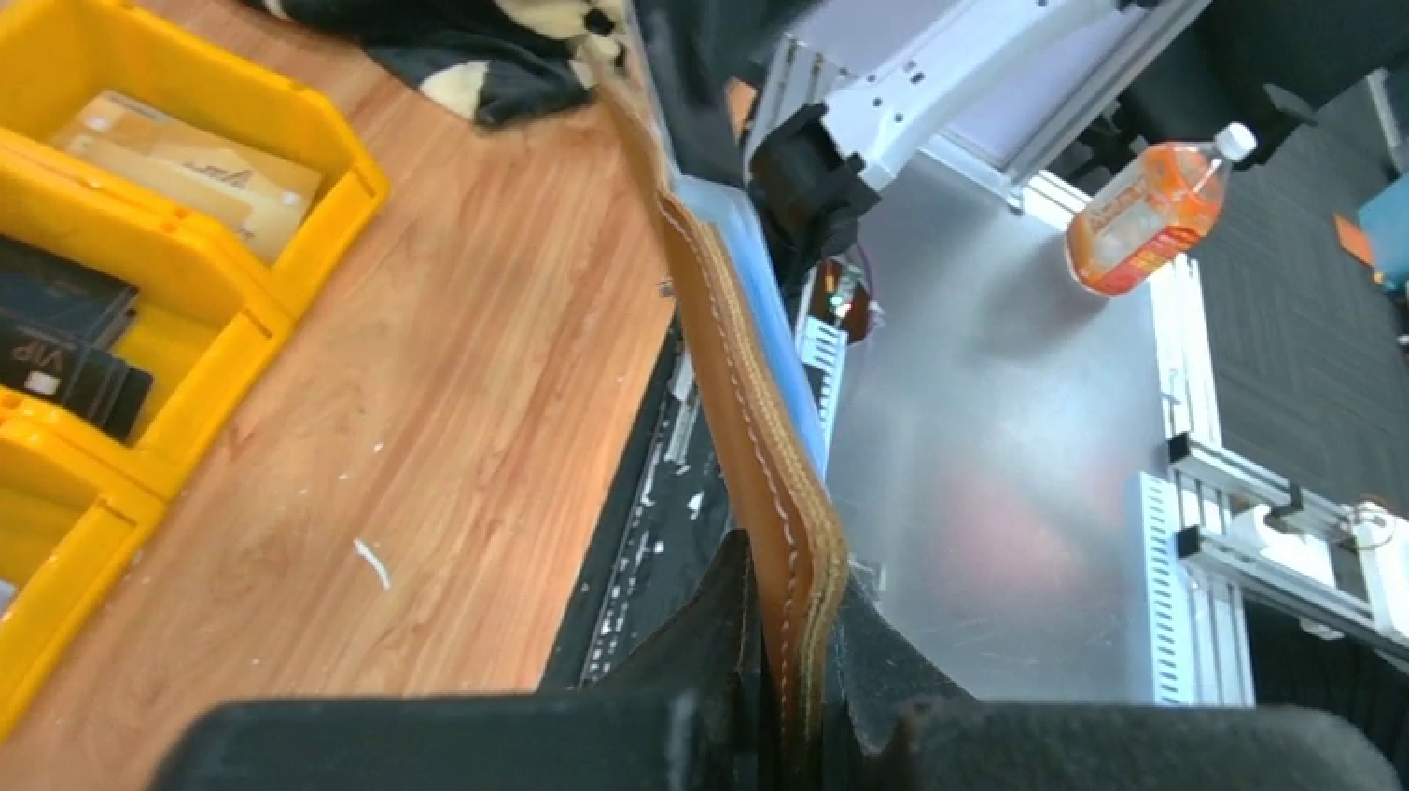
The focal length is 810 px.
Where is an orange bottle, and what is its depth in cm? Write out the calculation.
Position in the image: (1150, 213)
Opposite edges: (1129, 167), (1196, 241)
Apparent span = √((1196 − 1129)² + (241 − 167)²) = 100 px
Real span ≈ 10.1 cm
Depth = focal length × real span / apparent span = 810 × 10.1 / 100 = 81.8 cm
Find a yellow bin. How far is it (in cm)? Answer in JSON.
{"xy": [79, 47], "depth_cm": 45.0}
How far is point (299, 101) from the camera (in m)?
0.47
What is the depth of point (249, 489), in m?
0.44
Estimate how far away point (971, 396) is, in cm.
72.9
